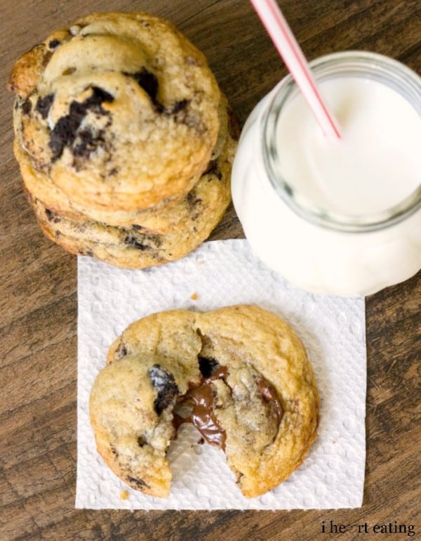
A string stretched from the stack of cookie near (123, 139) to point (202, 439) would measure 146 mm.
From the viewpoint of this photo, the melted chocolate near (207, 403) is 475 mm away.
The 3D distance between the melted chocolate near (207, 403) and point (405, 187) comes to 137 mm.
